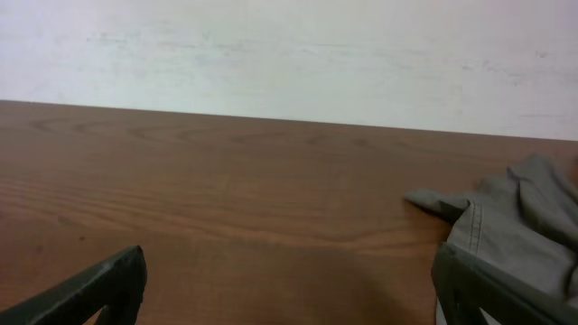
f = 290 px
Query: Suppose you drive the end effector forward by 7cm. Would you still come up short of the grey garment @ x=525, y=249?
1) Yes
2) No
Result: 1)
Query: Lateral shift needed to align the end effector with the grey garment @ x=525, y=249?
1) 22.8cm right
2) 22.8cm left
Result: 1)
